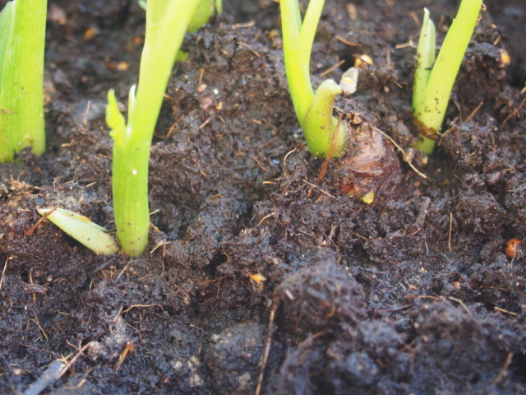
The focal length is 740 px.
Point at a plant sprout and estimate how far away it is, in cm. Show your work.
Pixel: (82, 230)
Endpoints: (39, 208), (117, 250)
Apparent size = √((117 - 39)² + (250 - 208)²) = 89 px
Physical size ≈ 2.9 cm
Distance from the camera = focal length × physical size / apparent size = 740 × 2.9 / 89 = 24.1 cm
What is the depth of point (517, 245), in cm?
24.0
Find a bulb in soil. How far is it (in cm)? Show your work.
Pixel: (367, 165)
Endpoints: (362, 123), (371, 202)
Apparent size = √((371 - 362)² + (202 - 123)²) = 80 px
Physical size ≈ 2.7 cm
Distance from the camera = focal length × physical size / apparent size = 740 × 2.7 / 80 = 25.0 cm
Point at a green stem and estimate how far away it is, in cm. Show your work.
Pixel: (423, 60)
Endpoints: (414, 112), (428, 10)
Apparent size = √((428 - 414)² + (112 - 10)²) = 103 px
Physical size ≈ 3.6 cm
Distance from the camera = focal length × physical size / apparent size = 740 × 3.6 / 103 = 25.9 cm
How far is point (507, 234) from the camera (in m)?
0.245
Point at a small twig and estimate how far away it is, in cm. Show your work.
Pixel: (329, 151)
Endpoints: (319, 184), (342, 113)
Apparent size = √((342 - 319)² + (184 - 113)²) = 75 px
Physical size ≈ 2.4 cm
Distance from the camera = focal length × physical size / apparent size = 740 × 2.4 / 75 = 23.7 cm
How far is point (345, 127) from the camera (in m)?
0.245
